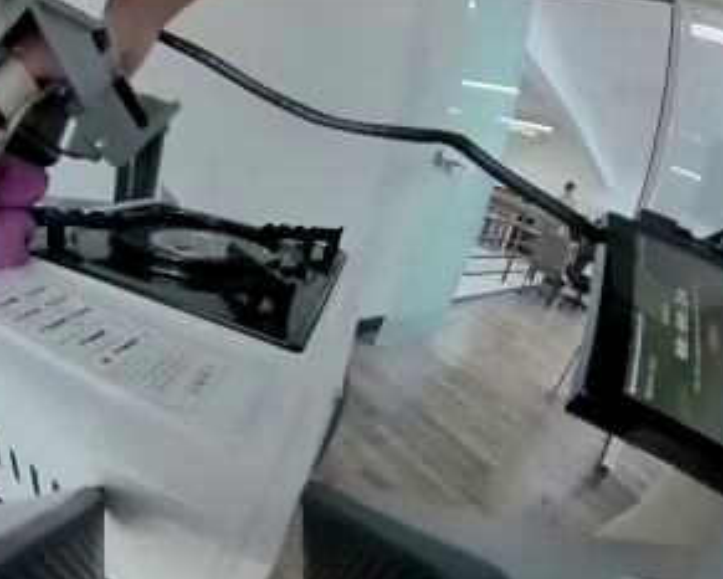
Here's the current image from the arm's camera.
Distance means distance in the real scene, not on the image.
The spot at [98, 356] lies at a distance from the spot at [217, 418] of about 50 mm.
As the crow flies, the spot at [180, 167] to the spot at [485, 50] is 1760 mm.
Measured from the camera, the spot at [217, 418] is 105 mm away.
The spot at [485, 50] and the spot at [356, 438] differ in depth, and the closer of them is the spot at [356, 438].
